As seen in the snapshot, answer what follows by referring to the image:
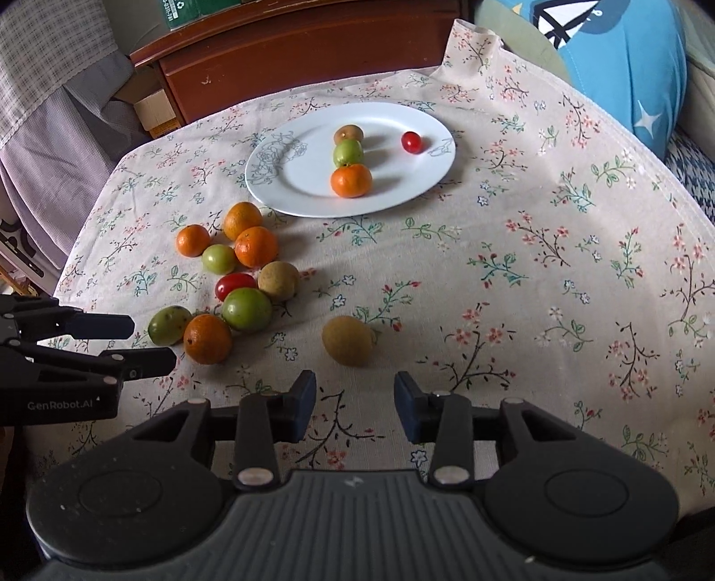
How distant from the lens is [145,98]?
47.0 cm

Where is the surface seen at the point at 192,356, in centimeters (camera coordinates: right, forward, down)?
(-10.3, 19.4, 3.6)

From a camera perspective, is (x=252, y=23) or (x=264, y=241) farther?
(x=252, y=23)

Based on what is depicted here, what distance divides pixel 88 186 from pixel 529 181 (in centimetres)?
76.1

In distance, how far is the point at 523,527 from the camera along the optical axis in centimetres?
4.0

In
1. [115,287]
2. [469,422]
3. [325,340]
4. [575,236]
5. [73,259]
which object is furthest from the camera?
[73,259]

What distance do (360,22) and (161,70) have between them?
29.7 centimetres

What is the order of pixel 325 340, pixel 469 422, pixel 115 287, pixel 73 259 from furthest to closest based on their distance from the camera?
pixel 73 259 > pixel 115 287 > pixel 325 340 > pixel 469 422

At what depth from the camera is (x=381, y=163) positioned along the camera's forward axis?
0.961ft

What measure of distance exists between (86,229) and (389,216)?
1.307ft

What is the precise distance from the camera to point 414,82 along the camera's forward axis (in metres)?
0.38

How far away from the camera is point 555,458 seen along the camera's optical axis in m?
0.06

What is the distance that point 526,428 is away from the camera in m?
0.07

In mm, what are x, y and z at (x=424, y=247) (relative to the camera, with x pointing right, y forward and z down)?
(51, 236, -38)

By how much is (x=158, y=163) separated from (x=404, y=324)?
0.42m

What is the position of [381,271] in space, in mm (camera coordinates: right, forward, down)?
(20, 231, -20)

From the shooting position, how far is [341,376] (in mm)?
192

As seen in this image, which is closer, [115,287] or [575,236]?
[575,236]

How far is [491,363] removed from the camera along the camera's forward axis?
181 mm

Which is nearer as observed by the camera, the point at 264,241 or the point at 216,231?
the point at 264,241

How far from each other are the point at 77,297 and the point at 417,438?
14.45 inches

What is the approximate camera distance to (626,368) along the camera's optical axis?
0.16m

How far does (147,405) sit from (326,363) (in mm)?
136
